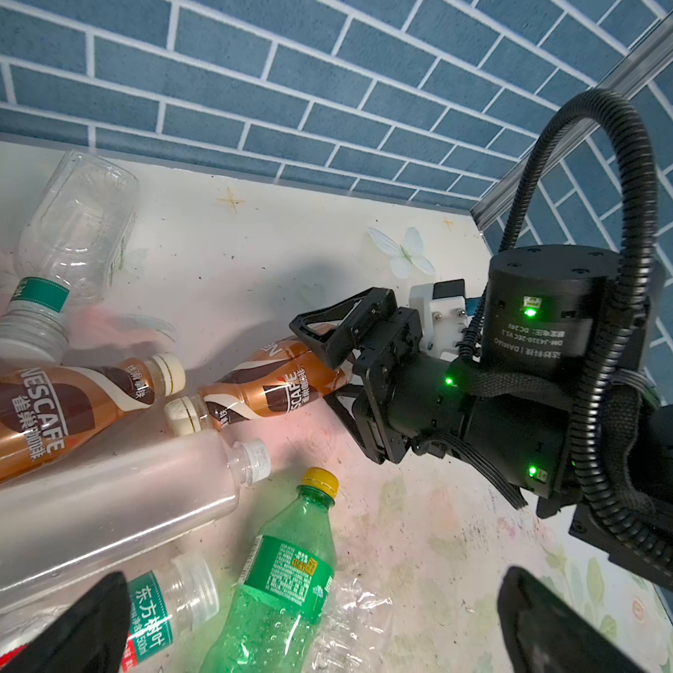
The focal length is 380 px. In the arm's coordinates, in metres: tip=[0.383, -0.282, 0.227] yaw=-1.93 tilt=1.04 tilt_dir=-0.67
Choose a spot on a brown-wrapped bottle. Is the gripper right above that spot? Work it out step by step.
Brown-wrapped bottle: at (266, 387)
Spot straight below the gripper: (179, 588)
Gap right in the image: about 0.046 m
Gap up in the image: about 0.131 m
Image right, in the arm's axes = (cos(yaw), sin(yaw)) = (cos(-1.93), sin(-1.93)) = (-0.352, -0.936)
Image up, in the arm's axes = (-sin(yaw), cos(yaw)) = (0.936, -0.352)
Move = gap right * image right + gap up * image up = 0.046 * (-0.352, -0.936) + 0.131 * (0.936, -0.352) = (0.106, -0.089) m
Target = tip + move = (0.383, -0.282) + (0.106, -0.089) = (0.489, -0.371) m
Distance to move = sqrt(0.106^2 + (-0.089)^2) = 0.138 m
Lined up (within 0.02 m)? 0.138 >= 0.02, so no
